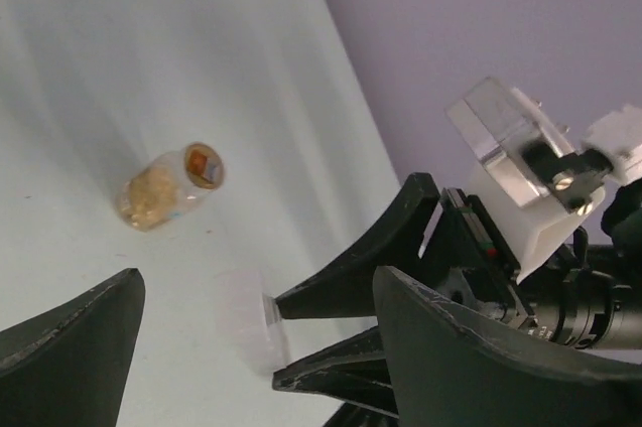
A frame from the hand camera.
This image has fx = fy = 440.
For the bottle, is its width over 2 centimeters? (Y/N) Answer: Y
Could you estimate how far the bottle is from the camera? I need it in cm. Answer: roughly 31.2 centimeters
